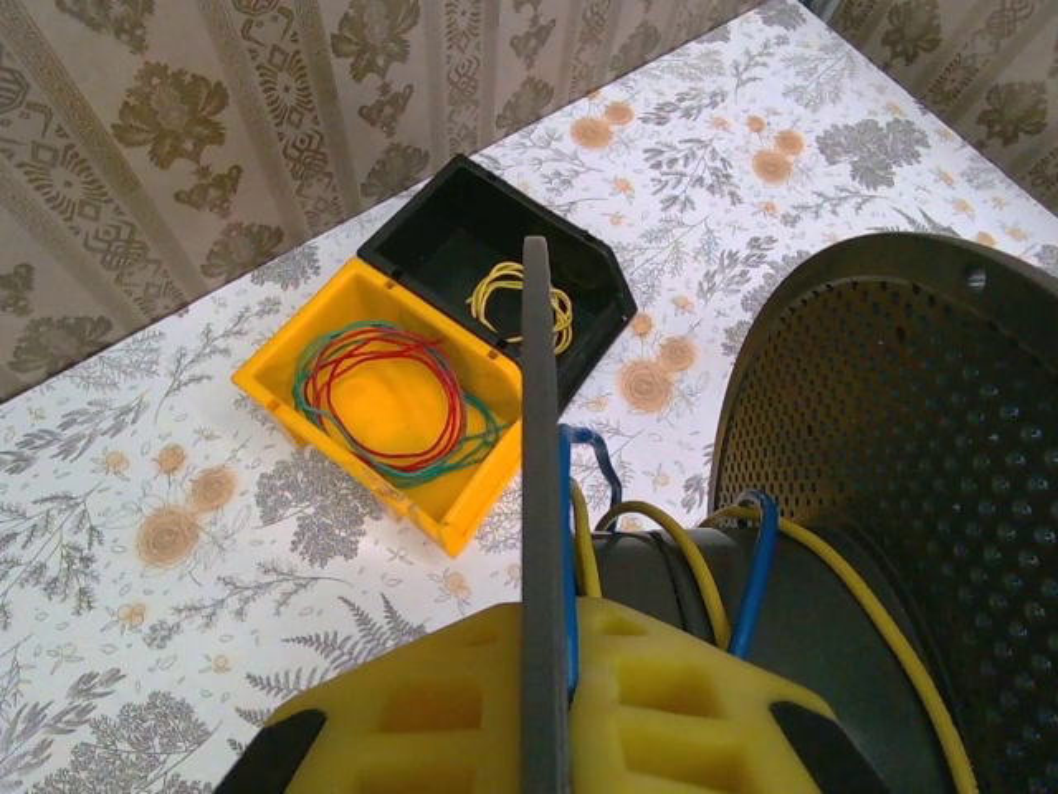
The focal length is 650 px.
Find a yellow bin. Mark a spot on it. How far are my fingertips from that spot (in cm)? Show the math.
Where the fingertips would meet: at (547, 633), depth ≈ 9.4 cm
Yellow bin: at (387, 401), depth ≈ 49.1 cm
Ahead = object depth - fingertip depth = 49.1 - 9.4 = 39.7 cm
Right of the fingertips ≈ -11.4 cm
Down from the fingertips ≈ -3.2 cm
Distance = sqrt(ahead^2 + right^2 + down^2) = sqrt(39.7^2 + (-11.4)^2 + (-3.2)^2) = 41.4 cm
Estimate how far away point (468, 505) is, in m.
0.429
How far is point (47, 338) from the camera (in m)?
0.445
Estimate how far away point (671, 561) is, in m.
0.123
